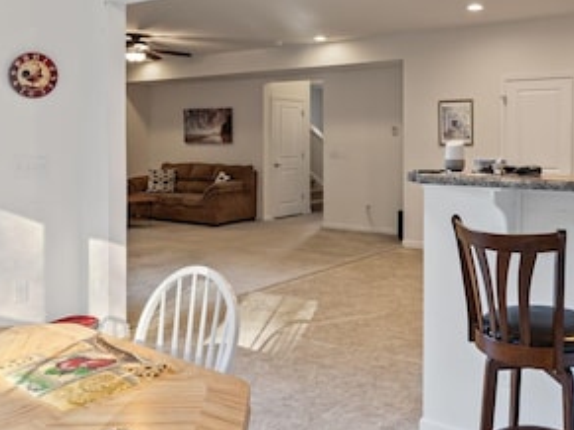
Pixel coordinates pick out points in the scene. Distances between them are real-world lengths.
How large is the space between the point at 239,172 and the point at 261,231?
1.36 meters

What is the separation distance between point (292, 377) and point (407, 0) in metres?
3.48

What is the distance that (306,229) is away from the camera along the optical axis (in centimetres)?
857

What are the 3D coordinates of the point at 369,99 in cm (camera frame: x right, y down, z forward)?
(118, -162, 809)

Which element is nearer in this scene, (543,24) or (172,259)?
(543,24)

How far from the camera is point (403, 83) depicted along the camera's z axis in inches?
280

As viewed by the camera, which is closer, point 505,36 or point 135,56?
point 505,36

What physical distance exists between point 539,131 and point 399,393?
12.9ft

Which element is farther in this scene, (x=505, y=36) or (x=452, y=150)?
(x=505, y=36)

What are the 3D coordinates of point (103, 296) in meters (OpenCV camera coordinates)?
(-1.08, 0.47, 3.97)

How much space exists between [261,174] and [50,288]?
5729 millimetres

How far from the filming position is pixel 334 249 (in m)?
7.09

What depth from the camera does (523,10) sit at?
212 inches

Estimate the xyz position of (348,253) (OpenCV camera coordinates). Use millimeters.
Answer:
(732, 422, 6840)

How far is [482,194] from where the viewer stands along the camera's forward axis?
7.73ft

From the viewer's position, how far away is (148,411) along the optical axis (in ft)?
4.64

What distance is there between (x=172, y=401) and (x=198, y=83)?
29.7ft

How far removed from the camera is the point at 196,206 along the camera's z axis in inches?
359

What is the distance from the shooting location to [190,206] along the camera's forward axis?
9187mm

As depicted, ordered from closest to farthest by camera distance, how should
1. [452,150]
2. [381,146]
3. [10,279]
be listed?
[452,150]
[10,279]
[381,146]

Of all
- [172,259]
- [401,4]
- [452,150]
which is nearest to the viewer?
[452,150]

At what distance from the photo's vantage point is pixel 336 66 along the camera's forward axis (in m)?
7.60

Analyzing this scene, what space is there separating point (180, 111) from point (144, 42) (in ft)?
10.6
